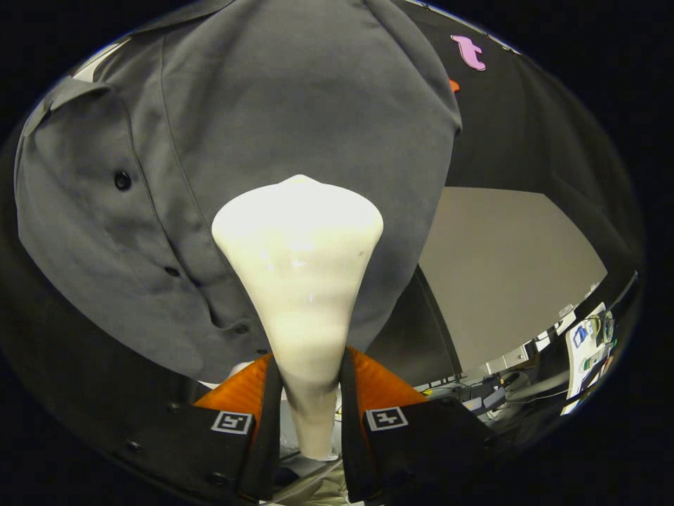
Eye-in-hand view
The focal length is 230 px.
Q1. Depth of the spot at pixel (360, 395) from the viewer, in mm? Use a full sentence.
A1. The spot at pixel (360, 395) lies at roughly 84mm from the camera.

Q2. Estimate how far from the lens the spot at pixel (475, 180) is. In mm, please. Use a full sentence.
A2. The depth of the spot at pixel (475, 180) is 977mm.

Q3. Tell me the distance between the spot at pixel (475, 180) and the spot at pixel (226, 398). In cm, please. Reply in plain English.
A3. Straight-line distance, the spot at pixel (475, 180) to the spot at pixel (226, 398): 131.5cm.

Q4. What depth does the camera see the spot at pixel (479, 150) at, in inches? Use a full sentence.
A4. The range from the camera to the spot at pixel (479, 150) is 33.1in.

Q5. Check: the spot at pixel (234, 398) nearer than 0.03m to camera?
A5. nope

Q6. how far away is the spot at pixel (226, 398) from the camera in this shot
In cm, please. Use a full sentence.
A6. The estimated depth of the spot at pixel (226, 398) from the camera is 7.2cm.

